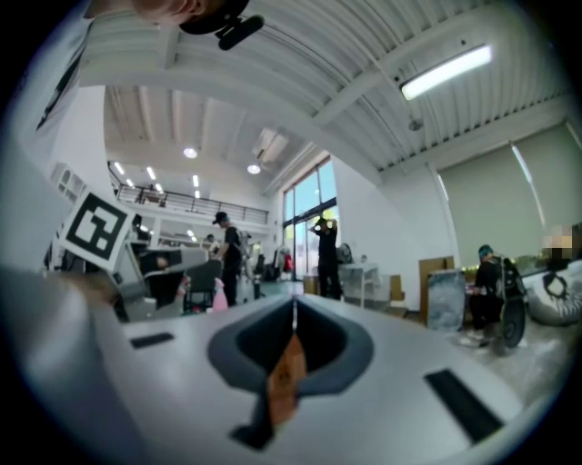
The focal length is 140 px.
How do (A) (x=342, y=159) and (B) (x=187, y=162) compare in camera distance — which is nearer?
(A) (x=342, y=159)

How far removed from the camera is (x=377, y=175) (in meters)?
2.467

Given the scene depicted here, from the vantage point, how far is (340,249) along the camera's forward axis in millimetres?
2399

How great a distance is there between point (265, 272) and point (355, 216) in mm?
4422

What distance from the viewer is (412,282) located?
1873 mm

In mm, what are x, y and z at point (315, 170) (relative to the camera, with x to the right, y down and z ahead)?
(763, -2310, 5189)

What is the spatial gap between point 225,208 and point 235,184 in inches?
53.96

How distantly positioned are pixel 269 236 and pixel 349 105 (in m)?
6.465

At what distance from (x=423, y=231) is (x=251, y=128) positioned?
21.225 ft

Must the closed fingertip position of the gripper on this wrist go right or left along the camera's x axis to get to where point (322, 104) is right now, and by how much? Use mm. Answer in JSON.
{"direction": "right", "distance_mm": 333}

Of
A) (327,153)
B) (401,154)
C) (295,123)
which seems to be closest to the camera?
(295,123)

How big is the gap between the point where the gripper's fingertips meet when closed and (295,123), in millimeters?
1866

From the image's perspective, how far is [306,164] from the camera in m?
5.007

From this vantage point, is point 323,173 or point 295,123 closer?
point 295,123

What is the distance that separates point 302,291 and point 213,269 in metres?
2.806

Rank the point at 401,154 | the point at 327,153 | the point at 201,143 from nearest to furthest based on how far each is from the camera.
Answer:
the point at 401,154
the point at 327,153
the point at 201,143

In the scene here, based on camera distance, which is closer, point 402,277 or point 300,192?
point 402,277

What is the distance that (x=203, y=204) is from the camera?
574.7cm

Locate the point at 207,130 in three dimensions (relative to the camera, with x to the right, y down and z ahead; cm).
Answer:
(-381.8, -422.5, 452.6)

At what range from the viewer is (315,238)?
4782 mm

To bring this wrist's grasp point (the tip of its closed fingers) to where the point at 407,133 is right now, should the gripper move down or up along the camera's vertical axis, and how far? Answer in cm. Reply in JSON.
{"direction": "up", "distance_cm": 153.9}

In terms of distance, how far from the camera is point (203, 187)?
5935mm

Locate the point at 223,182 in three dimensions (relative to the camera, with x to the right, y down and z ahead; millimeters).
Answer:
(-3667, -2306, 6193)

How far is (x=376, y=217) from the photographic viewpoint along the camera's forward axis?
264.8 centimetres

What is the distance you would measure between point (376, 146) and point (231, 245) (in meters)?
2.898

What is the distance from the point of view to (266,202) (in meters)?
7.588

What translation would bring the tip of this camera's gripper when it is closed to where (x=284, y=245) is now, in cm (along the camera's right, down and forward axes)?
(-49.3, 70.6, 558.6)
